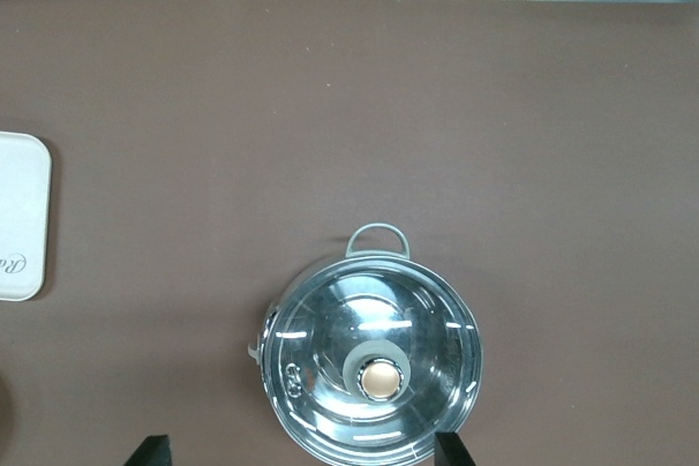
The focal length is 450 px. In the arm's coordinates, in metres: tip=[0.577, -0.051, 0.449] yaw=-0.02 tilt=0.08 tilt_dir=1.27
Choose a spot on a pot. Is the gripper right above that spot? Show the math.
Pot: at (371, 371)
Spot straight below the gripper: (314, 312)
Gap right in the image ~ 0.057 m
Gap up in the image ~ -0.044 m
Image right, in the arm's axes = (cos(yaw), sin(yaw)) = (cos(-0.02), sin(-0.02)) = (1.000, -0.020)
Image up, in the arm's axes = (-sin(yaw), cos(yaw)) = (0.020, 1.000)
Move = gap right * image right + gap up * image up = 0.057 * (1.000, -0.020) + (-0.044) * (0.020, 1.000) = (0.056, -0.045) m
Target = tip + move = (0.577, -0.051) + (0.056, -0.045) = (0.633, -0.096) m
Distance to move = sqrt(0.056**2 + (-0.045)**2) = 0.072 m
Lined up (within 0.02 m)? 0.072 >= 0.02, so no
